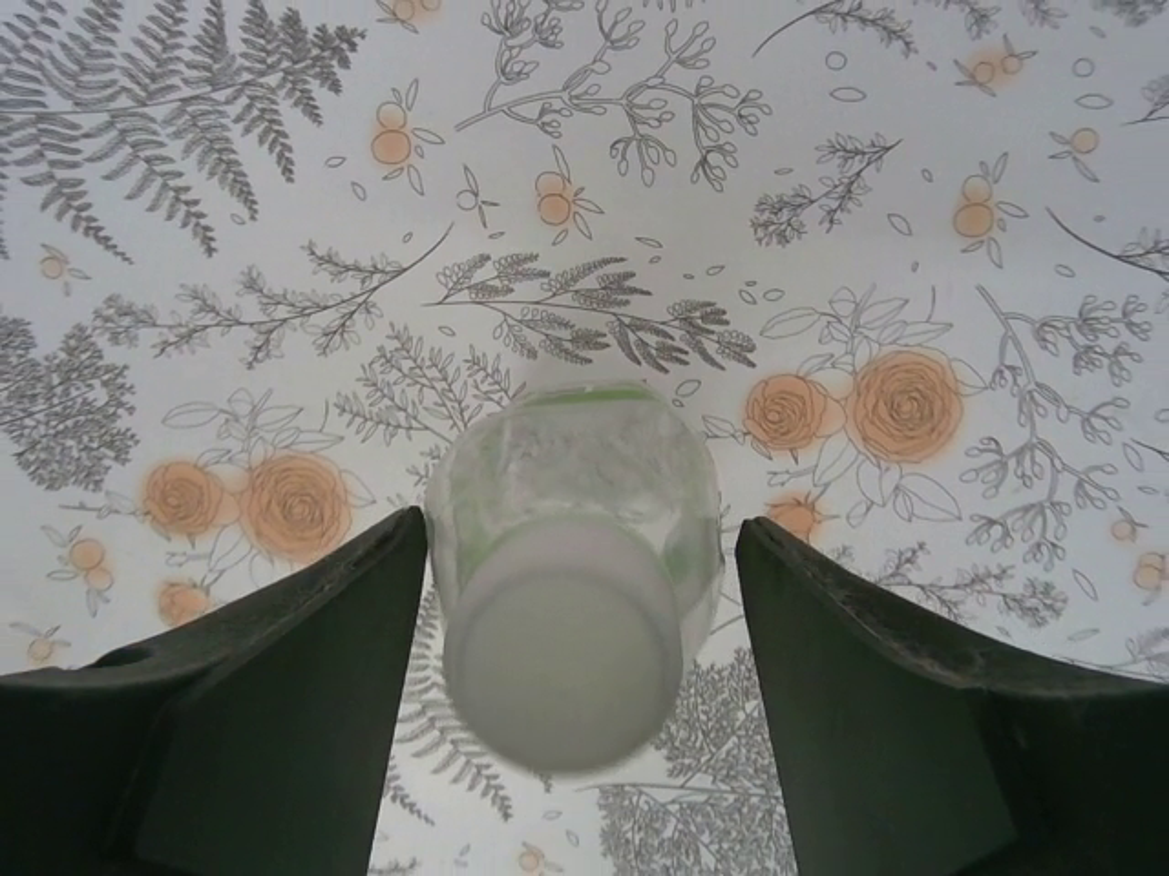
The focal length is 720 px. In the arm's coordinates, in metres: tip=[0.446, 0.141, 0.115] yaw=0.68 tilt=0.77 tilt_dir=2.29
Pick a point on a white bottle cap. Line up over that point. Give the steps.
White bottle cap: pixel (561, 656)
Where the gripper would land: (579, 527)
Error right in the image ~ 0.000 m
Error up in the image ~ -0.004 m
Image right, in the arm's axes = (cos(yaw), sin(yaw)) = (cos(0.68), sin(0.68)) = (0.778, 0.629)
Image up, in the arm's axes = (-sin(yaw), cos(yaw)) = (-0.629, 0.778)
Move = error right * image right + error up * image up = 0.000 * (0.778, 0.629) + (-0.004) * (-0.629, 0.778) = (0.003, -0.003) m
Goal = tip + move = (0.446, 0.141) + (0.003, -0.003) = (0.449, 0.138) m
Distance to move = sqrt(0.003**2 + (-0.003)**2) = 0.004 m
Lined up before moving (within 0.02 m)? 0.004 < 0.02, so yes
